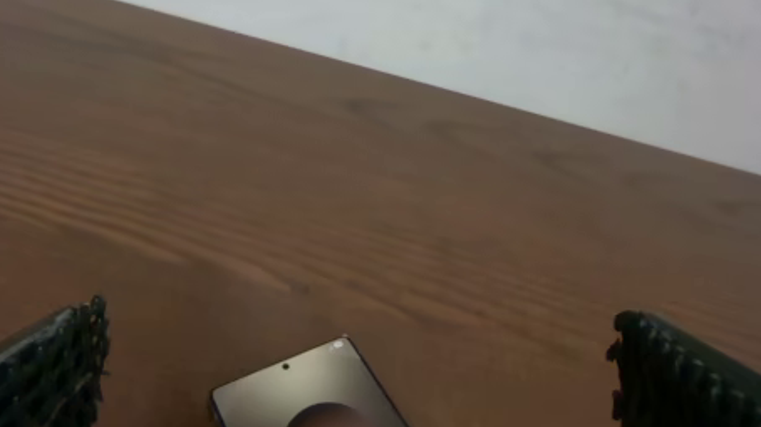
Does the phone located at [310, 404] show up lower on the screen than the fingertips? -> yes
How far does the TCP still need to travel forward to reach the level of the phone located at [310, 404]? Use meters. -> roughly 0.102m
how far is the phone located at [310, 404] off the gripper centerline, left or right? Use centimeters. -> left by 2.8cm
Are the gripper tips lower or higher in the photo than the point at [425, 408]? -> higher
